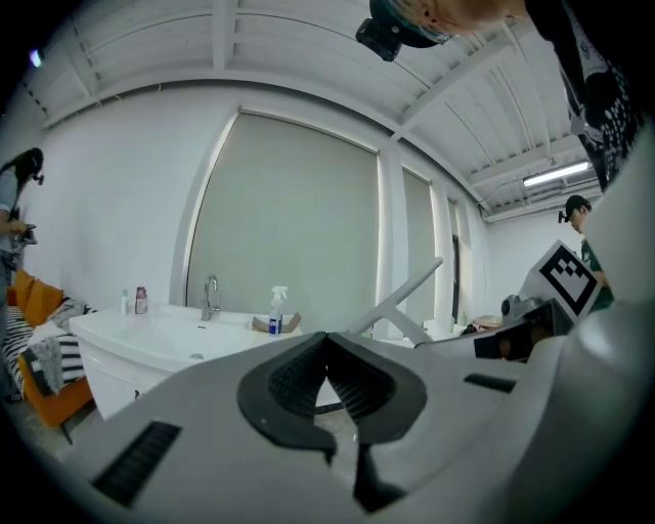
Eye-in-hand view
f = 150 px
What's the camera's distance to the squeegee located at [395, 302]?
190 mm
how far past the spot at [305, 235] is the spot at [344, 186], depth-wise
188 mm
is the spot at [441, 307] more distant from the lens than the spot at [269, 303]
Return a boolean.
true
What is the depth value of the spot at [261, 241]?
1065 mm
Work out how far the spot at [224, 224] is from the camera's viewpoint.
969 mm
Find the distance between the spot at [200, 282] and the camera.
873 mm
